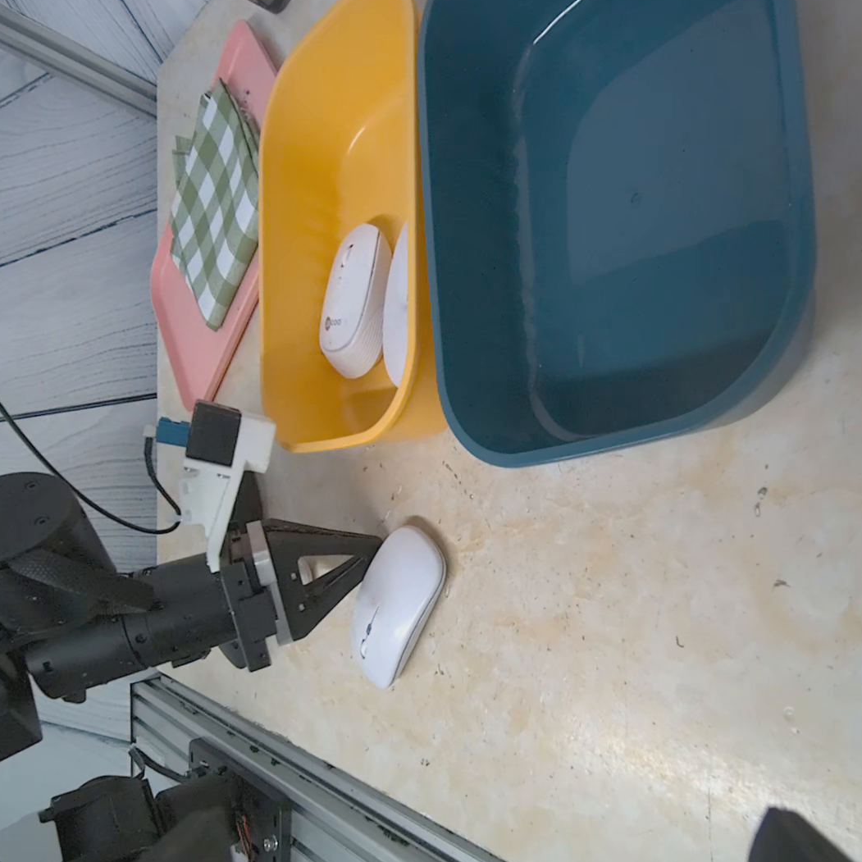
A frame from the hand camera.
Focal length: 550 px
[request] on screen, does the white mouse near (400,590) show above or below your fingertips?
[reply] above
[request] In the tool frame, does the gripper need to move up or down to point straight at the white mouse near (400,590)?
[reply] down
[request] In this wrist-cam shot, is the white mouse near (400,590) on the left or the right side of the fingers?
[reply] left
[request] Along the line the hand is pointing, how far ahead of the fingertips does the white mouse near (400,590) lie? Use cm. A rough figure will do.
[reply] approximately 24 cm
